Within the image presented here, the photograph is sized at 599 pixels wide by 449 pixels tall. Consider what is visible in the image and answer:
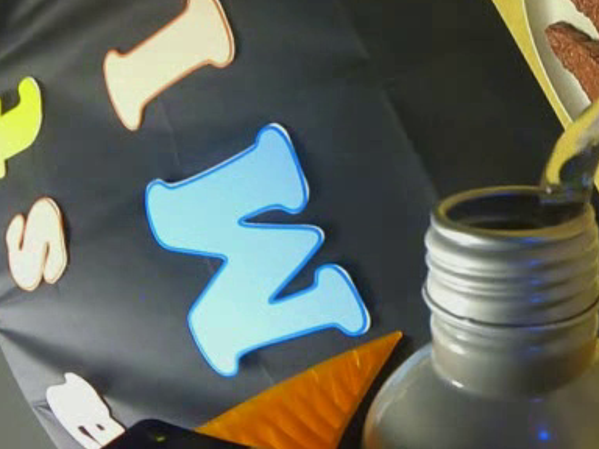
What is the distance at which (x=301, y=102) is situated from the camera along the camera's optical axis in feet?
2.213

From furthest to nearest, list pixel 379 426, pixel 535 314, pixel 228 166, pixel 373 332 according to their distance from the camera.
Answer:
pixel 228 166 > pixel 373 332 > pixel 379 426 > pixel 535 314

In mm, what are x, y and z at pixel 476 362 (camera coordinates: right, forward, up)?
(29, 85, -29)

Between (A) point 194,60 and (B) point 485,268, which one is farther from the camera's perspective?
(A) point 194,60

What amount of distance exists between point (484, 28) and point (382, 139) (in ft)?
0.688

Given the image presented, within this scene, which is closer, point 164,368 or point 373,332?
point 373,332

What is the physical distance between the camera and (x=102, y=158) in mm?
849

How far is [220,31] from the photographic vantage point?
29.50 inches

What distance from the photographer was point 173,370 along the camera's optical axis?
2.494ft

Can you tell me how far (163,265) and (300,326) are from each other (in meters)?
0.245

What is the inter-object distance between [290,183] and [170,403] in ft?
1.499

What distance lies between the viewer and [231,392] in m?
0.710

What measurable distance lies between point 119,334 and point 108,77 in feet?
1.608

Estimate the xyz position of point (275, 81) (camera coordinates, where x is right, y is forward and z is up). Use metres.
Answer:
(-0.042, 0.696, 0.221)

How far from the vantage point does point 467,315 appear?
83mm

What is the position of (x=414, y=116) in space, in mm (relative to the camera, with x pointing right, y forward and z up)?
(139, 606, 153)

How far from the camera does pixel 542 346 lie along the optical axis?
7.9 centimetres

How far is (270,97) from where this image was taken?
698 mm

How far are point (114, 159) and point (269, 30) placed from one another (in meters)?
0.358

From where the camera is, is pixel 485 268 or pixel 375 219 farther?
pixel 375 219

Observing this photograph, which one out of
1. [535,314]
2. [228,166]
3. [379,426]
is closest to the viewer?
[535,314]

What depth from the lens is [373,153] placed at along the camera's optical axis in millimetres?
627

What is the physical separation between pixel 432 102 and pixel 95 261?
2.090 ft
